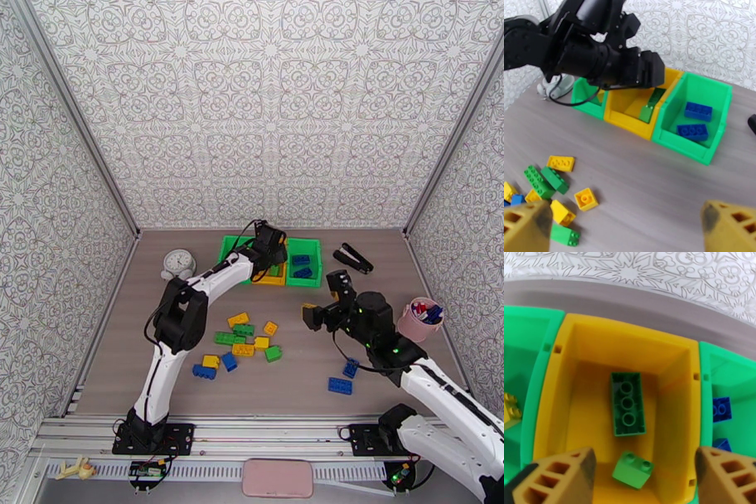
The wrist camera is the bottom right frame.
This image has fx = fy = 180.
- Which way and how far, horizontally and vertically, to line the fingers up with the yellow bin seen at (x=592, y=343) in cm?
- left by 4.7 cm and up by 3.7 cm
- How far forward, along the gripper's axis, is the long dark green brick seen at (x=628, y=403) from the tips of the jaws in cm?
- 8.2 cm
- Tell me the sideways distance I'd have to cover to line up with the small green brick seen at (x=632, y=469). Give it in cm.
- left by 1.1 cm
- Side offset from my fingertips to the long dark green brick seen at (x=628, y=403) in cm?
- left by 1.6 cm
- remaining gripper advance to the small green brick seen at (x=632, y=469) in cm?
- 3.0 cm
